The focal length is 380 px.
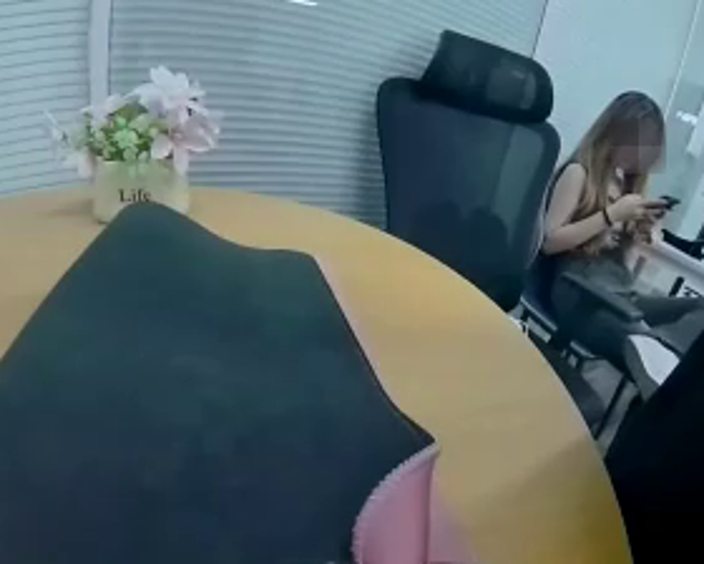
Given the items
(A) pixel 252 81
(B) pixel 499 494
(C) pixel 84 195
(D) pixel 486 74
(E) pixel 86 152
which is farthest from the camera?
(D) pixel 486 74

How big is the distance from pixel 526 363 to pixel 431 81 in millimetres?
834

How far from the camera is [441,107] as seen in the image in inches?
36.81

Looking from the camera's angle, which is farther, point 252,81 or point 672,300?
point 672,300

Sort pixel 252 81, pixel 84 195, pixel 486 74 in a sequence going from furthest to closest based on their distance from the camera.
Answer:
1. pixel 486 74
2. pixel 252 81
3. pixel 84 195

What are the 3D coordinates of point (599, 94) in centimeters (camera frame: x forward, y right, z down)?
(128.3, 91.0, -76.8)

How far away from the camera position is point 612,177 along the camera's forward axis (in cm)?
114.1

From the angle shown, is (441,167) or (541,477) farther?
(441,167)

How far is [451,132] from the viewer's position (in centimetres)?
95.4

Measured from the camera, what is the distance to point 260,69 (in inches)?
31.22

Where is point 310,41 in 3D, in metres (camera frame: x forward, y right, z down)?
(0.816, -0.095, -0.533)

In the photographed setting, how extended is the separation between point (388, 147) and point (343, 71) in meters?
0.204

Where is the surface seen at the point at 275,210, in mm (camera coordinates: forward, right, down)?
(609, -120, -114)

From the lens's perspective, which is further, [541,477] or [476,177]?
[476,177]

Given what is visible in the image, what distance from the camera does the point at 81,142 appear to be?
1.497 ft

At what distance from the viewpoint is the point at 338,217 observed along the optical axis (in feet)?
2.046

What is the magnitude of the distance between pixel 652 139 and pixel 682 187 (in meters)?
1.540

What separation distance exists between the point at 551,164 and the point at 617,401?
0.826 metres

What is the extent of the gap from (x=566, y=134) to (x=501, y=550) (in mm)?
1519

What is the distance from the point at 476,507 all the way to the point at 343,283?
25.0cm

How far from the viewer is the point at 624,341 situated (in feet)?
2.858

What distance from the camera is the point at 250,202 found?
639 millimetres

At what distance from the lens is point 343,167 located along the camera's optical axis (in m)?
0.981
